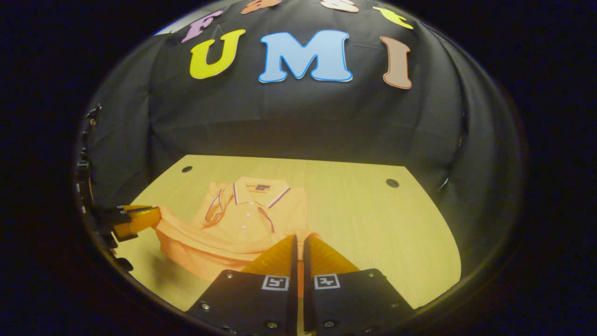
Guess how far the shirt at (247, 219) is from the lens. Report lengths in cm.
approx. 32.5cm
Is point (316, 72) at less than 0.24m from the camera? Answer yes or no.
no
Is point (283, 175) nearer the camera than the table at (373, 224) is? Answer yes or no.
no
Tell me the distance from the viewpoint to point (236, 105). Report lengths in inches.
approx. 19.8in
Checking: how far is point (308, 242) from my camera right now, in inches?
approx. 4.9in
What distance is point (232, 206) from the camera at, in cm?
approx. 35.7cm
